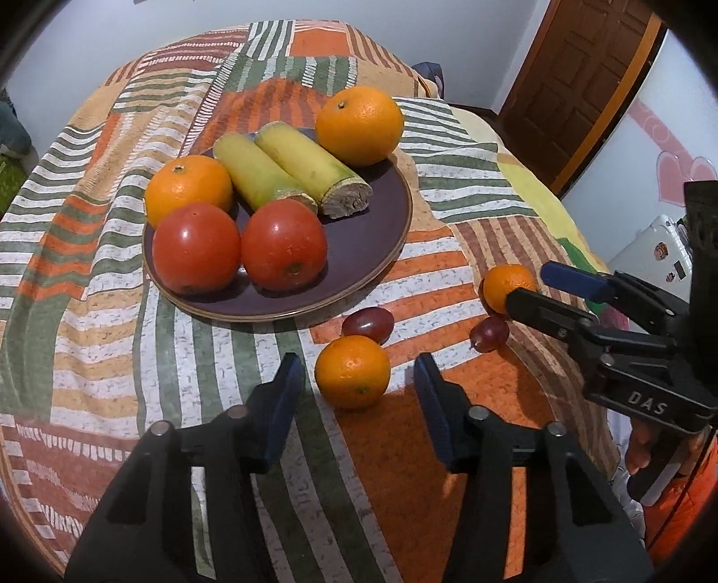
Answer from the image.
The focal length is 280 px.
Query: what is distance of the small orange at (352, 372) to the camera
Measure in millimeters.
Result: About 111 millimeters
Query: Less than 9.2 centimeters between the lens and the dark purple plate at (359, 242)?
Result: No
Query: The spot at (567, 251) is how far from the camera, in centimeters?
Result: About 22.1 centimeters
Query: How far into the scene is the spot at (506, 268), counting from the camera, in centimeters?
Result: About 16.0 centimeters
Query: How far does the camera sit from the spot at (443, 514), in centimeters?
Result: About 8.6 centimeters
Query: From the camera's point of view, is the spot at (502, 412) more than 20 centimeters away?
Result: No
